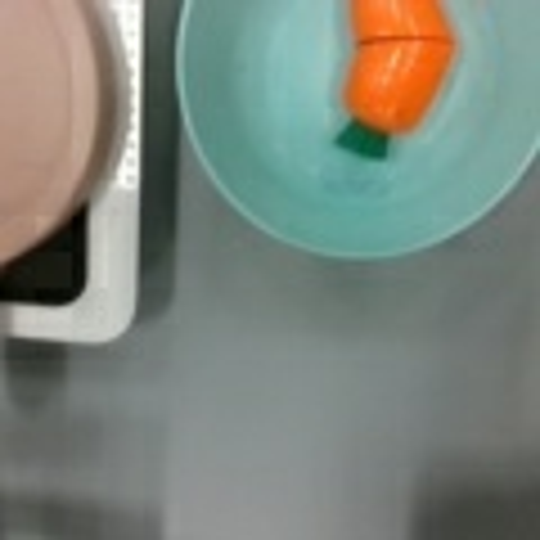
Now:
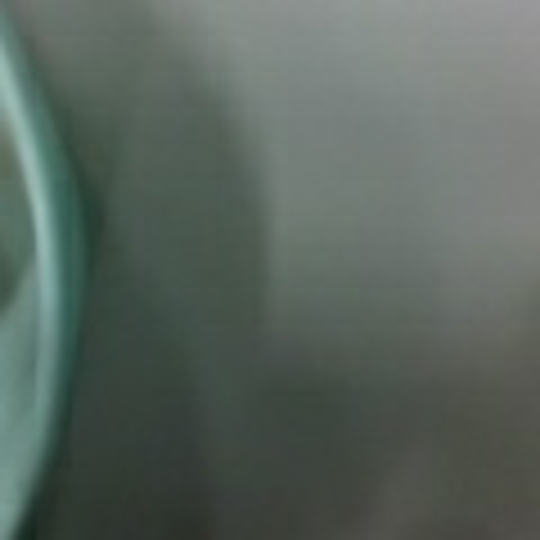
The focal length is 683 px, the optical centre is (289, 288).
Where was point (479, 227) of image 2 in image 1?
out of view
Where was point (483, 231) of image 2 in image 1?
out of view
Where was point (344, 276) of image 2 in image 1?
out of view
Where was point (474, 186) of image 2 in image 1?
out of view
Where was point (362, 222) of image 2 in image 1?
out of view
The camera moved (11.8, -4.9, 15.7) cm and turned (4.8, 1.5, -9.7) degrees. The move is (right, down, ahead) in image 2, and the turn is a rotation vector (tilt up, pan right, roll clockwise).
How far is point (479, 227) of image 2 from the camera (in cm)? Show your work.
In image 1: out of view, so can't triangulate
Estimated depth ~ 12.0 cm
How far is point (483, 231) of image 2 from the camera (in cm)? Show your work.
In image 1: out of view, so can't triangulate
Estimated depth ~ 12.0 cm
